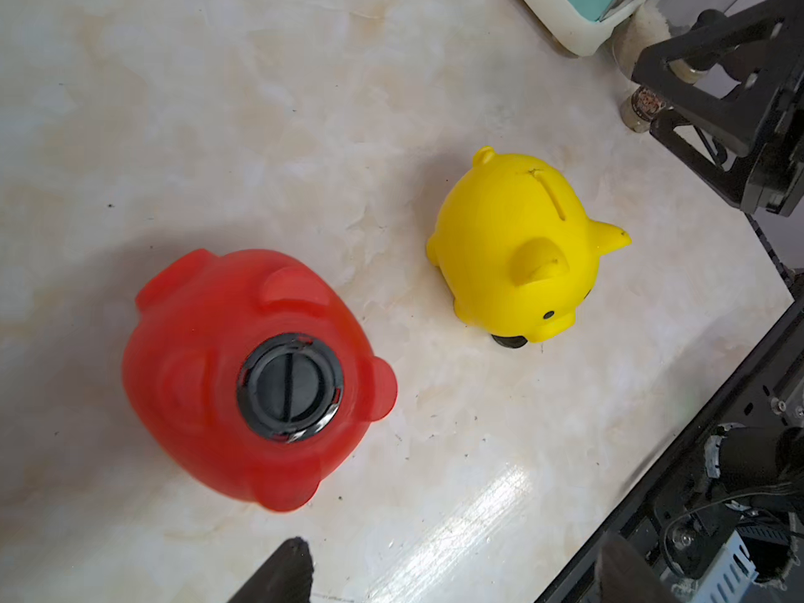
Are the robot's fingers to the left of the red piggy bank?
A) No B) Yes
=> A
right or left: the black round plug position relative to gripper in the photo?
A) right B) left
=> B
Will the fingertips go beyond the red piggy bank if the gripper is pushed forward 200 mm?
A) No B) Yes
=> B
